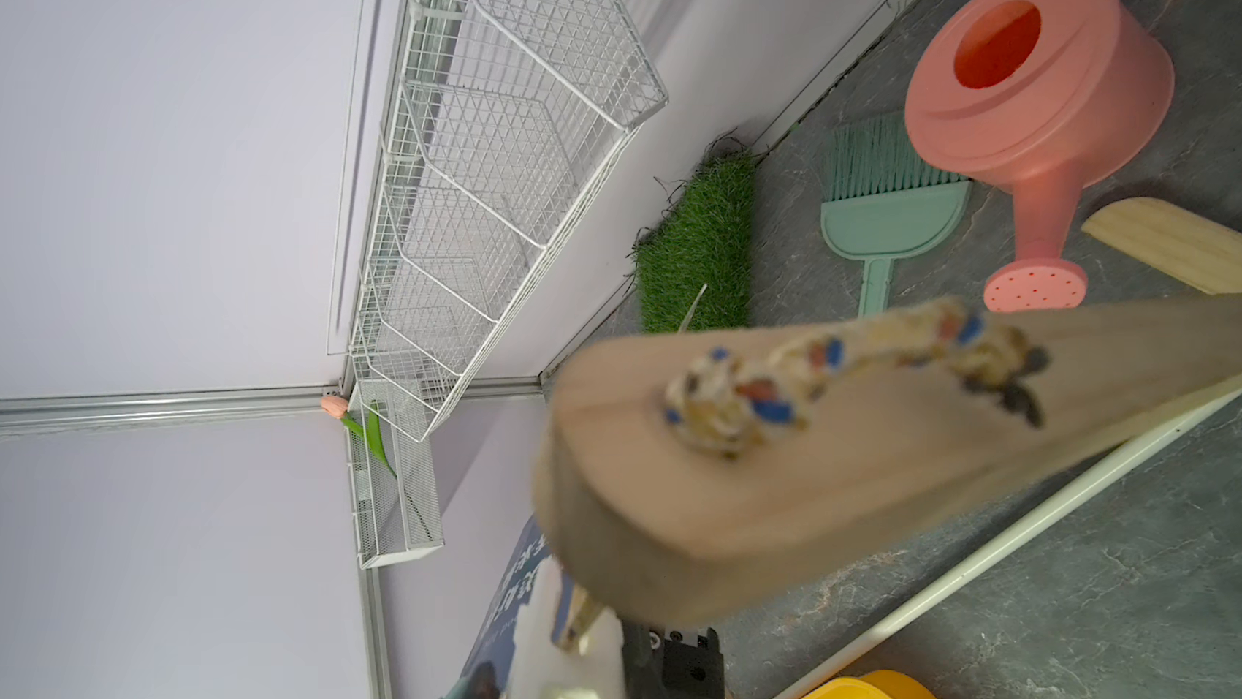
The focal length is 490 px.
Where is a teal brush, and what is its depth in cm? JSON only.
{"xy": [895, 205], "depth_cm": 42.5}
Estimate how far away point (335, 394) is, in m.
0.883
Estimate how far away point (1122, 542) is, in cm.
32.9
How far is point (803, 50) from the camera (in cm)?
43.6
